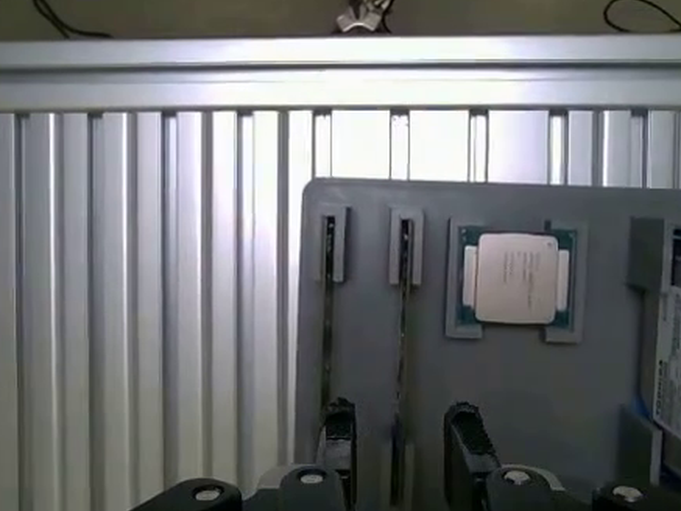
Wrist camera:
Input: Is the square silver processor chip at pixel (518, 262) narrow enough to fit between fingers with a 9cm opening?
1) Yes
2) No
Output: 1) Yes
Input: Assuming the camera doesn't move, which way should the square silver processor chip be pushed sideways so it sits in the horizontal centre of the image?
1) left
2) right
Output: 1) left
